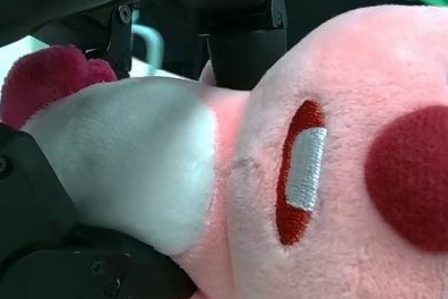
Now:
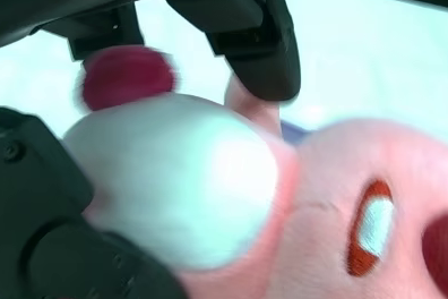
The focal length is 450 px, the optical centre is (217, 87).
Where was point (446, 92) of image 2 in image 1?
out of view
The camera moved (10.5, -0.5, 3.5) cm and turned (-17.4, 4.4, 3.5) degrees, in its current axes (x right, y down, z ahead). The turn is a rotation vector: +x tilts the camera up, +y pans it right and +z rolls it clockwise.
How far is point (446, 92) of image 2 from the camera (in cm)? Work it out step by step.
In image 1: out of view, so can't triangulate
Depth ≈ 39.9 cm
